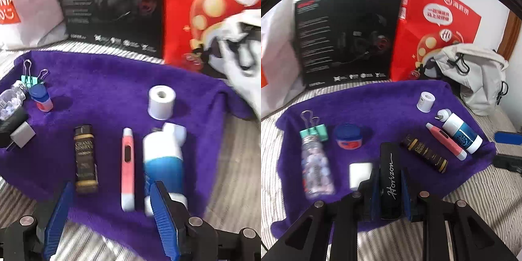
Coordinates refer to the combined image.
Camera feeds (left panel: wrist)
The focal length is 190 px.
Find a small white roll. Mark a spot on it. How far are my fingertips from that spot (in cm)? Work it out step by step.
Where the fingertips would meet: at (113, 188), depth ≈ 12.9 cm
Small white roll: at (162, 102), depth ≈ 20.1 cm
Ahead = object depth - fingertip depth = 20.1 - 12.9 = 7.2 cm
Right of the fingertips ≈ 5.5 cm
Down from the fingertips ≈ -7.3 cm
Straight-line distance = sqrt(ahead^2 + right^2 + down^2) = sqrt(7.2^2 + 5.5^2 + (-7.3)^2) = 11.6 cm
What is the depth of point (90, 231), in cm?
16.7
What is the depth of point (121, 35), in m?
0.30
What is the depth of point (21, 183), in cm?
18.6
